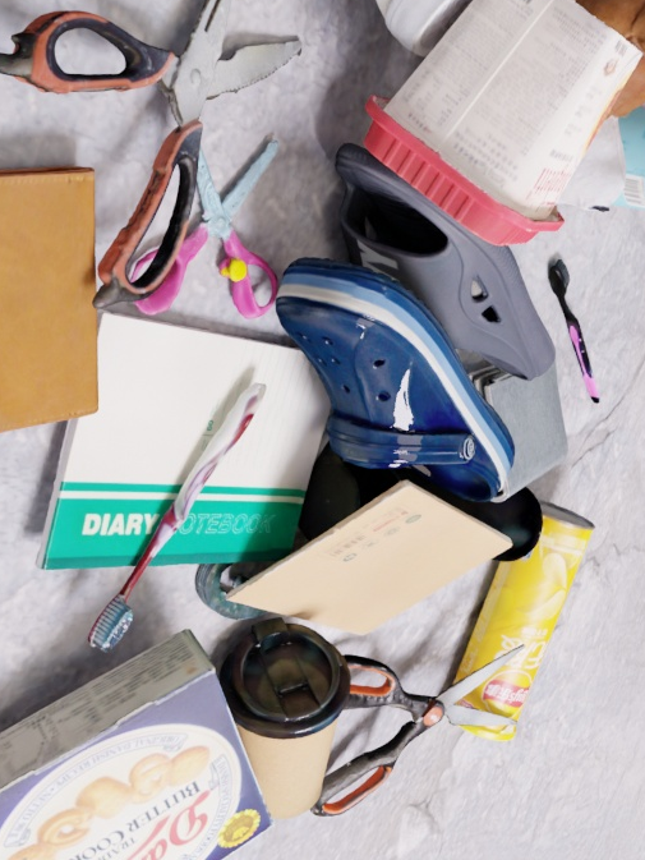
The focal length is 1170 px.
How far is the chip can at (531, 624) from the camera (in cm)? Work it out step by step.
Opposite edges: (561, 508), (473, 735)
Actual size across the line of sight ≈ 22.1 cm
Size in the image = √((561 - 473)² + (735 - 508)²) = 243 px
Depth = focal length × actual size / size in the image = 1170 × 22.1 / 243 = 106.4 cm
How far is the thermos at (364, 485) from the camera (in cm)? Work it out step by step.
Opposite edges: (306, 493), (542, 513)
Actual size across the line of sight ≈ 18.2 cm
Size in the image = √((542 - 306)² + (513 - 493)²) = 237 px
Depth = focal length × actual size / size in the image = 1170 × 18.2 / 237 = 89.8 cm
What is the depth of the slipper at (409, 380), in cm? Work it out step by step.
Opposite edges: (315, 258), (476, 502)
Actual size across the line of sight ≈ 18.8 cm
Size in the image = √((476 - 315)² + (502 - 258)²) = 292 px
Depth = focal length × actual size / size in the image = 1170 × 18.8 / 292 = 75.3 cm
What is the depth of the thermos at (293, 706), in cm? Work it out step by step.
Opposite edges: (251, 623), (318, 801)
Actual size across the line of sight ≈ 13.7 cm
Size in the image = √((318 - 251)² + (801 - 623)²) = 190 px
Depth = focal length × actual size / size in the image = 1170 × 13.7 / 190 = 84.4 cm
